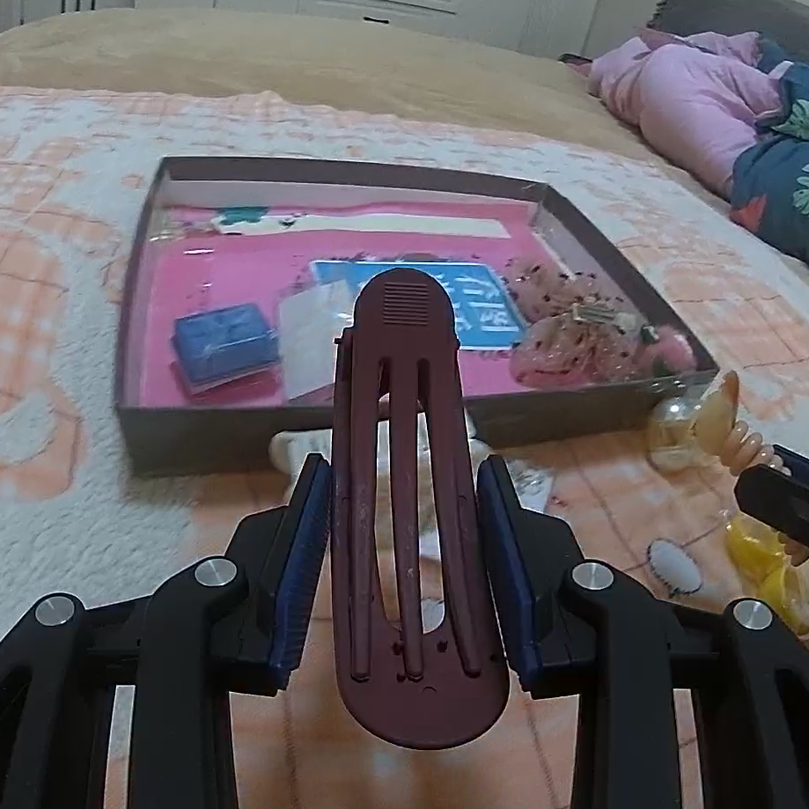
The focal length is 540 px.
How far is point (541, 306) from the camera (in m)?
0.304
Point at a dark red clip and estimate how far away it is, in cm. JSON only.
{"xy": [419, 689], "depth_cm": 8.2}
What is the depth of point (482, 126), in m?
0.680
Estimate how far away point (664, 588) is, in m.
0.193
